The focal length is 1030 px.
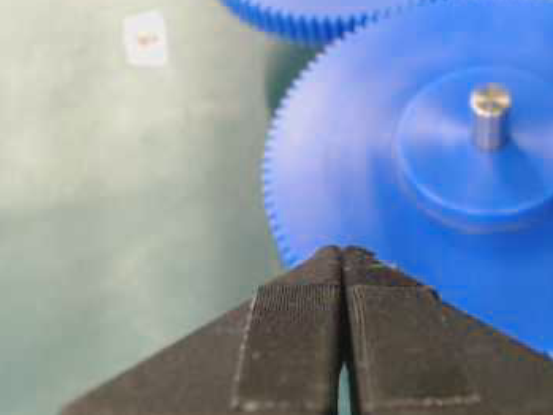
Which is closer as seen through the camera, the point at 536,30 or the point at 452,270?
the point at 452,270

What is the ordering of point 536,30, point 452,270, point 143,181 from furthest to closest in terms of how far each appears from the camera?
point 143,181, point 536,30, point 452,270

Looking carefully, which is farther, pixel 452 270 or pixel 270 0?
pixel 270 0

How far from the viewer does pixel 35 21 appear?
475 mm

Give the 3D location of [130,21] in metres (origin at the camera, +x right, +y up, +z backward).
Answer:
(-0.064, 0.083, -0.465)

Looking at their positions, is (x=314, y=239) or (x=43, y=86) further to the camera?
(x=43, y=86)

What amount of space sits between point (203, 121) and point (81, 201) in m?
0.059

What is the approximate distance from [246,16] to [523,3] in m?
0.104

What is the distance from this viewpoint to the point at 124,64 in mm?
452

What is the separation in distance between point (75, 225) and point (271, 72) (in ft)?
0.340

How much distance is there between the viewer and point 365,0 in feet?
1.254

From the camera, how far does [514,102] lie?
331 mm

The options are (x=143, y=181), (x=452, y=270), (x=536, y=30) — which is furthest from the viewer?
(x=143, y=181)

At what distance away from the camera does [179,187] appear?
0.409 metres

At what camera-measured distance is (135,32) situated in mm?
461

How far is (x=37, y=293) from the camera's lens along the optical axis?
39.2cm

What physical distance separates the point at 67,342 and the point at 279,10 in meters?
0.145

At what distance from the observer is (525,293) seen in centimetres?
30.6

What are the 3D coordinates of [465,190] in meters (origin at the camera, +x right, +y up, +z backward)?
(0.058, 0.005, -0.316)

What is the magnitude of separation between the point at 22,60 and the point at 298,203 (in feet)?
0.607

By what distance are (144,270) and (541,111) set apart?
15.8cm

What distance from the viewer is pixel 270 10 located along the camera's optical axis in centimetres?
38.7

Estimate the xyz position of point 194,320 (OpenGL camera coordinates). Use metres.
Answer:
(-0.030, -0.041, -0.374)
